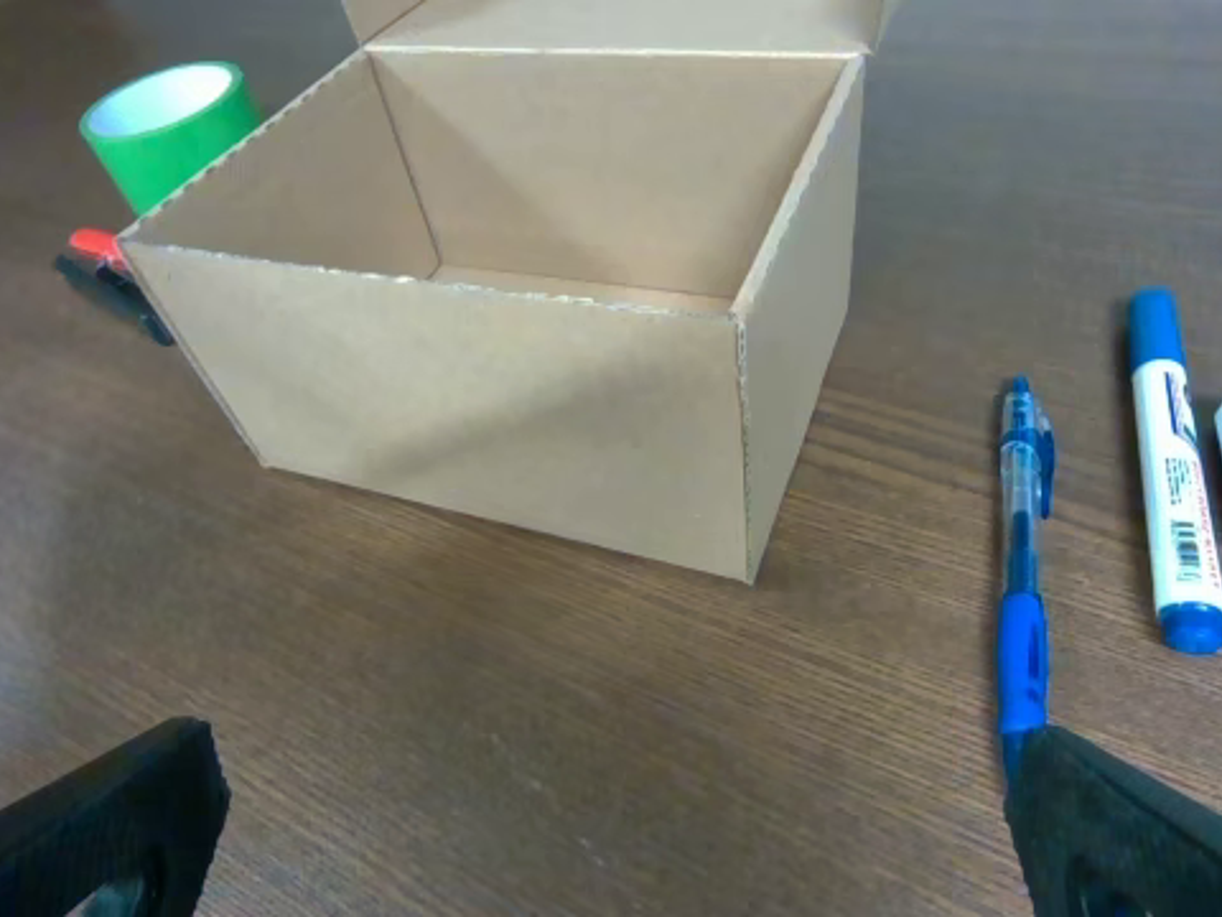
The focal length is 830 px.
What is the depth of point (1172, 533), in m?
0.225
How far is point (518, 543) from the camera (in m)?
0.276
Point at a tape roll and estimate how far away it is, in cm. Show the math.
Pixel: (182, 141)
Edges: (105, 168), (241, 74)
Size in pixels = sqrt((241 - 105)**2 + (168 - 74)**2) = 165 px
Real size ~ 8.9 cm
Depth = focal length * real size / size in pixels = 830 * 8.9 / 165 = 44.8 cm
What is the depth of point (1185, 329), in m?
0.294
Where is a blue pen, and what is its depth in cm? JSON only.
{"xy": [1024, 441], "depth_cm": 26.0}
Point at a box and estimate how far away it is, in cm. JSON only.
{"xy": [543, 138], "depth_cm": 31.8}
